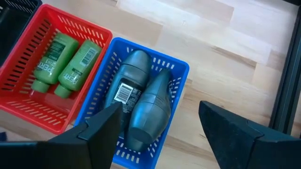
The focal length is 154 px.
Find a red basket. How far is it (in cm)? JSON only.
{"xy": [28, 100], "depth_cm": 23.1}
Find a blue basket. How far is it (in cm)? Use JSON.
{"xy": [182, 70], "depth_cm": 20.9}
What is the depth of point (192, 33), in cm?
27.5
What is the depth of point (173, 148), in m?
0.25
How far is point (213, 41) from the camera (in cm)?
27.4
